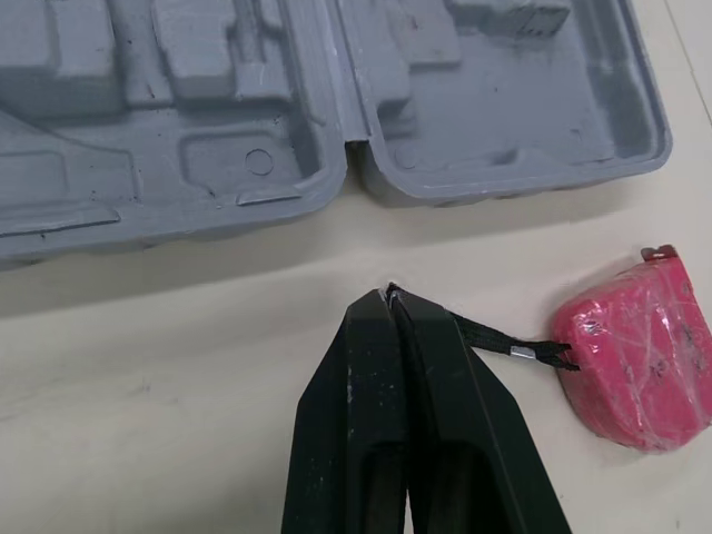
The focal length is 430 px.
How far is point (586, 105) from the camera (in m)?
0.17
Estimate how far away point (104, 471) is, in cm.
10.3
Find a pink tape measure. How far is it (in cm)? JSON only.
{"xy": [635, 361], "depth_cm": 14.5}
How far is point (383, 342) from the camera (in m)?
0.07
